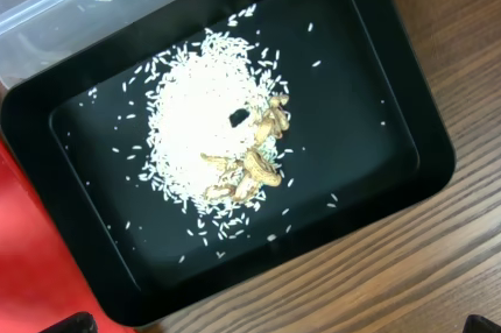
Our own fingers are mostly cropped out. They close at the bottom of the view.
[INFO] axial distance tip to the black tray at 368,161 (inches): 8
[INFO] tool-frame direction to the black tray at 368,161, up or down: down
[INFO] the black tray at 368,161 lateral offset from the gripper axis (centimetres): 7 to the right
